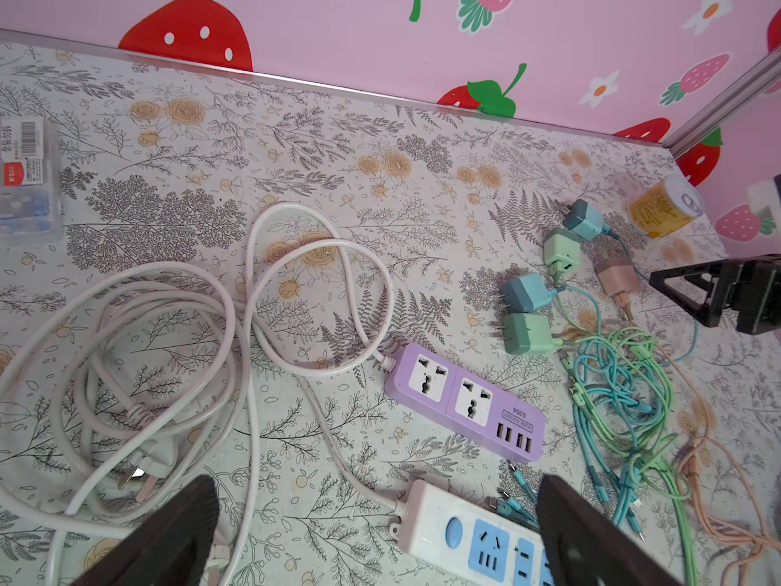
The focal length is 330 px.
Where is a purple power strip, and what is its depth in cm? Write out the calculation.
Location: (428, 384)
Edge pixels: (395, 366), (542, 443)
Span in pixels = sqrt((542 - 395)^2 + (443 - 366)^2) = 166 px
Actual span: about 16.0 cm
Distance = focal length * actual span / span in pixels = 330 * 16.0 / 166 = 31.8 cm
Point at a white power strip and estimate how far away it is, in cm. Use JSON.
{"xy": [458, 537], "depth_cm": 27.3}
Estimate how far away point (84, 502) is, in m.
0.24
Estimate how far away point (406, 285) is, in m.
0.39
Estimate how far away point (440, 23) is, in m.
0.45
